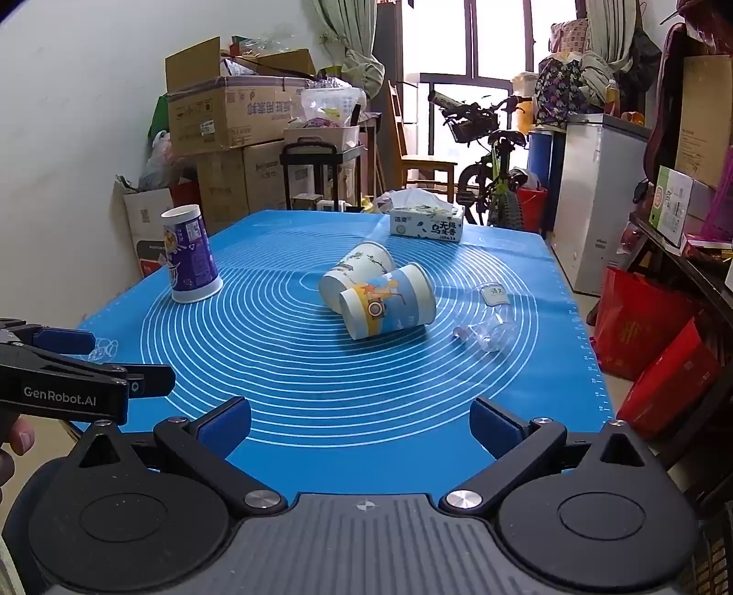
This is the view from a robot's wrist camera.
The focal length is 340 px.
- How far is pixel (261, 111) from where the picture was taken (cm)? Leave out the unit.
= 89.9
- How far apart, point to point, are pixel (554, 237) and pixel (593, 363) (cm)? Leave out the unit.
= 180.6
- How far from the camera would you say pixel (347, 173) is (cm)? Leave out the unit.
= 161.5
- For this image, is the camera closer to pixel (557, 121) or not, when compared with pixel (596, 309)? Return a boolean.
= false
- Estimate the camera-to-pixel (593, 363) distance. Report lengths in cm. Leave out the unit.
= 31.4
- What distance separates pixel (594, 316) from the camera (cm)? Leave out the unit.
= 114.5
